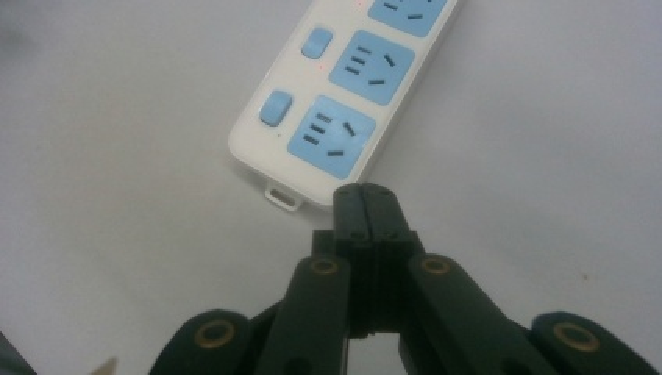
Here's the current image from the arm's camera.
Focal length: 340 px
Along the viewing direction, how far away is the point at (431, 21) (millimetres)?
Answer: 174 mm.
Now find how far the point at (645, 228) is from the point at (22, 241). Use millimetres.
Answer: 348 mm.
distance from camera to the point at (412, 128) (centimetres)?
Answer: 19.3 cm.
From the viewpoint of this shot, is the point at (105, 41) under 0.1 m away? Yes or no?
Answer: No.
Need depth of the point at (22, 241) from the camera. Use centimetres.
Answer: 20.6 cm.
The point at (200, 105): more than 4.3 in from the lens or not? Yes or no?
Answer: Yes.
